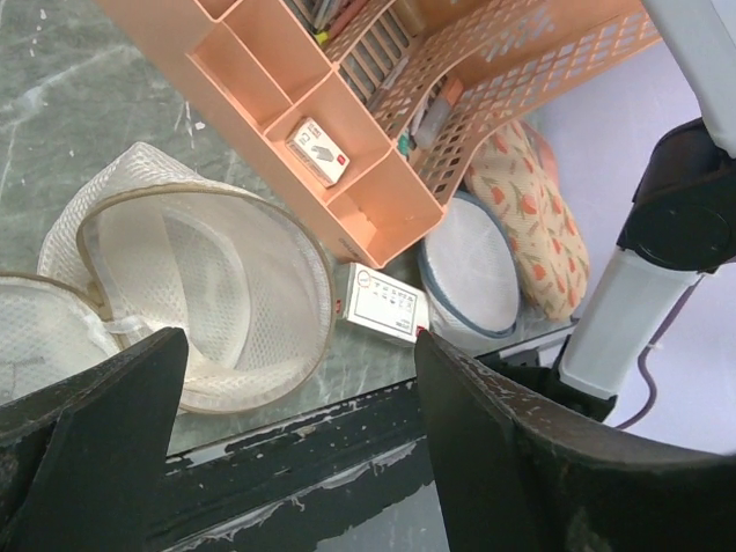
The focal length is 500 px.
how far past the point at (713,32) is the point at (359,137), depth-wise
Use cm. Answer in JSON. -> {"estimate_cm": 16.0}
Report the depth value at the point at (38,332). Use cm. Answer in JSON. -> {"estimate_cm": 30.1}
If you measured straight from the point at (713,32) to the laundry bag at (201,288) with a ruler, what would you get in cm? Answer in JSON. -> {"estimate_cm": 33.3}
